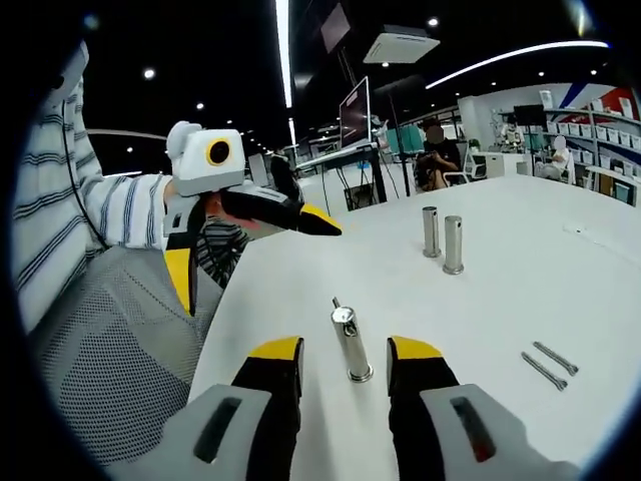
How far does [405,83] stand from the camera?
4.686 ft

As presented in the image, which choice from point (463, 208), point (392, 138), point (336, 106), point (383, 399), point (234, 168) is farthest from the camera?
point (336, 106)

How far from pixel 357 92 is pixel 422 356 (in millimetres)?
808

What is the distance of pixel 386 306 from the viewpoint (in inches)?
7.88

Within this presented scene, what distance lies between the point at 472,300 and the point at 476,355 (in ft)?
0.218

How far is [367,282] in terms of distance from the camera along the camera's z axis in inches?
9.77

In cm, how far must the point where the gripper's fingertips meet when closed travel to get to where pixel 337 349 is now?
4.5

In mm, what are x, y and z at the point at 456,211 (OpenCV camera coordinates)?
(263, -73, 402)

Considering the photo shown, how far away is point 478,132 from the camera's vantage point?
4.057 metres

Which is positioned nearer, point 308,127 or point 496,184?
point 496,184

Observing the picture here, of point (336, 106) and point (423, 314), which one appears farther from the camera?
point (336, 106)

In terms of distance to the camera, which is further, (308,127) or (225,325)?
(308,127)

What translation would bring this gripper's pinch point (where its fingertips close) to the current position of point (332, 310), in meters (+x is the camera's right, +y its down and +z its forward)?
(-0.007, 0.006, 0.089)

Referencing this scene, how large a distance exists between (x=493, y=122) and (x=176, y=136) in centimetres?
620.6

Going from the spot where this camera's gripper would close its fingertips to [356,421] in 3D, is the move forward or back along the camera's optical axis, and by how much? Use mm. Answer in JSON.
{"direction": "back", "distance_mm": 27}

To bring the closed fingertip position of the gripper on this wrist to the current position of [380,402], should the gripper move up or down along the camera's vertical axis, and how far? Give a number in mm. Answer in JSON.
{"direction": "down", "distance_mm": 40}

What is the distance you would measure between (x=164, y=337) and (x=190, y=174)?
0.194m

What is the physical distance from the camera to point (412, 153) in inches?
64.21

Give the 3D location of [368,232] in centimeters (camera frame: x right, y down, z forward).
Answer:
(6.3, -2.4, 39.9)

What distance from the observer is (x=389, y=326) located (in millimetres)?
174

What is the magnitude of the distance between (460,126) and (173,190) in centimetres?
642.9

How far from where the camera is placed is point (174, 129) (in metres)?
0.143

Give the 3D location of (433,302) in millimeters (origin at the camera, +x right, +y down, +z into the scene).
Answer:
(96, 55, 185)

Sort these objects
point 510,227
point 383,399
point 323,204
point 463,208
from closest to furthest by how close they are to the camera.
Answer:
point 383,399 → point 510,227 → point 463,208 → point 323,204

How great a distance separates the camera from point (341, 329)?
11.0 centimetres

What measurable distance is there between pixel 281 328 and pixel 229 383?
0.081m

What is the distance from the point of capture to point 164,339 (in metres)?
0.177
